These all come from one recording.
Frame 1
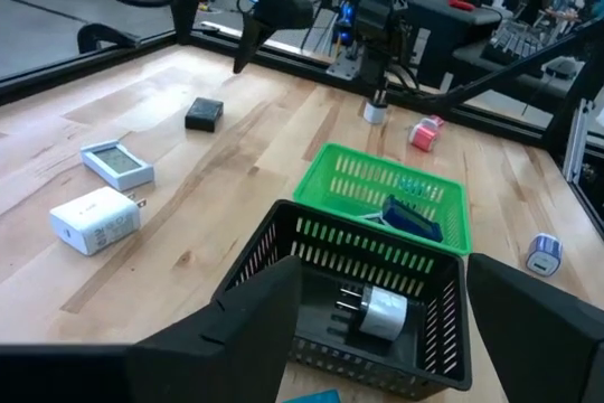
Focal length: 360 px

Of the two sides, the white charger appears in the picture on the left.
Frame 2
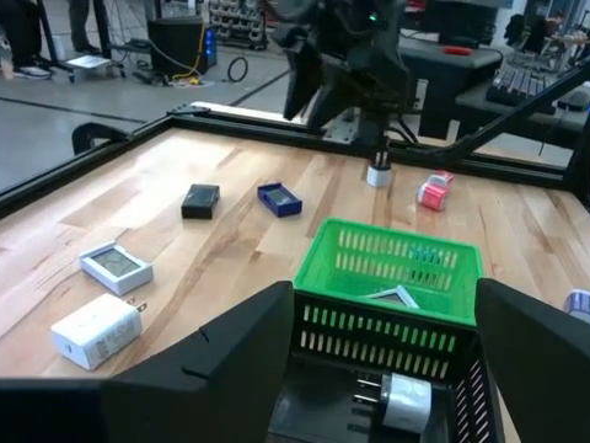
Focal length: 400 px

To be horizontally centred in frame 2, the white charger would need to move right.
